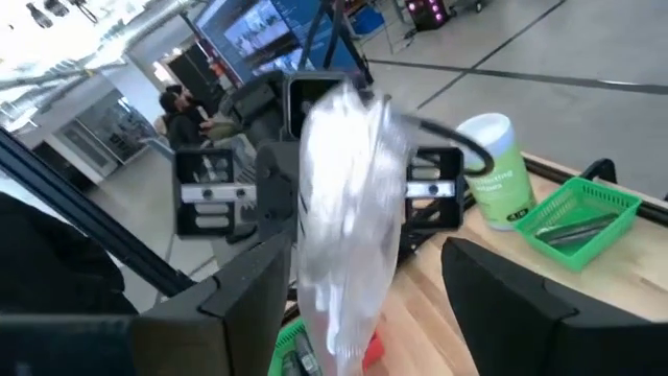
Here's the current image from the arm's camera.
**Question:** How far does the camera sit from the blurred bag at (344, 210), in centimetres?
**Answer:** 11 cm

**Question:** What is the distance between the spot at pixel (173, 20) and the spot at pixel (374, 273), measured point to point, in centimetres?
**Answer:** 572 cm

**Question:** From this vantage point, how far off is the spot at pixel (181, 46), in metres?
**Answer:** 4.76 m

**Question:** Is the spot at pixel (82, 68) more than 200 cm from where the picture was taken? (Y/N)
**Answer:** Y

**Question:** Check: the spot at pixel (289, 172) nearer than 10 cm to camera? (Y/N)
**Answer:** N

